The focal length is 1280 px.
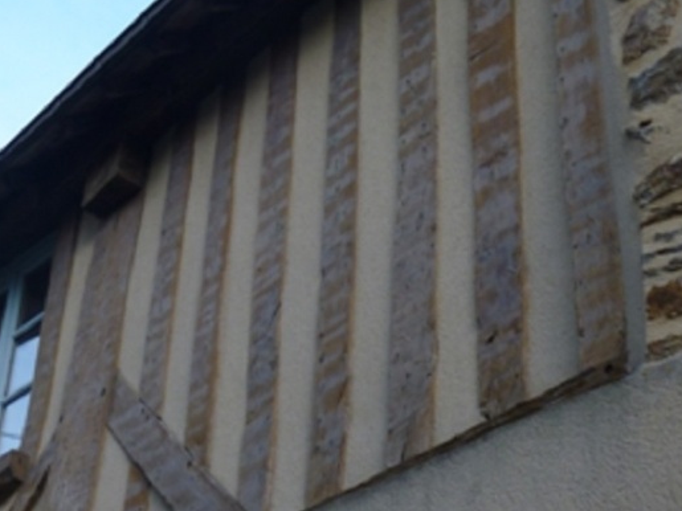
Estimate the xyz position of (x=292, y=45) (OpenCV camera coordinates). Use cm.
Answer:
(-17, -73, 447)

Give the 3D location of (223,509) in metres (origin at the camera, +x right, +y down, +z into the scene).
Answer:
(-0.33, 0.72, 3.59)

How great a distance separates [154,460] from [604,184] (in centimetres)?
173

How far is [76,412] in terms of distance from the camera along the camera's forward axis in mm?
4469

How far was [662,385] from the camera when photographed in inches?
98.9

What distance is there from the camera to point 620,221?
2.88m

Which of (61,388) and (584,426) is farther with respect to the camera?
(61,388)

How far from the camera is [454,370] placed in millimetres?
3147

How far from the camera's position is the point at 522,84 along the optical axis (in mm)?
3398

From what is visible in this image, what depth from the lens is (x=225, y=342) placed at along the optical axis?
3.98 metres

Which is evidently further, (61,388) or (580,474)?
(61,388)

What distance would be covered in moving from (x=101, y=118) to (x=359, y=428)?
2.25m

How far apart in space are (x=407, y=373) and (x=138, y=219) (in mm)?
1889

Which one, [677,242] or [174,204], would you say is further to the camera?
[174,204]

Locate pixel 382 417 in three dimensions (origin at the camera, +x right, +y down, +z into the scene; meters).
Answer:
(0.10, 0.41, 3.28)

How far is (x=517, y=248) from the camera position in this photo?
3150mm

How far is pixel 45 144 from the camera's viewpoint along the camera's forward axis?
5180mm

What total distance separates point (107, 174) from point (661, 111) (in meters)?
2.69

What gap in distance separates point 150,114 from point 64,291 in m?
0.79

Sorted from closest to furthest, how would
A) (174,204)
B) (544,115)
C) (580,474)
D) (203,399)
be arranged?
(580,474), (544,115), (203,399), (174,204)

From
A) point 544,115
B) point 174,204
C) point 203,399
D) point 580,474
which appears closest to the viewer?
point 580,474

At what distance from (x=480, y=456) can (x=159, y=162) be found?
249 centimetres

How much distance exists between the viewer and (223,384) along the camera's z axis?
12.8 feet
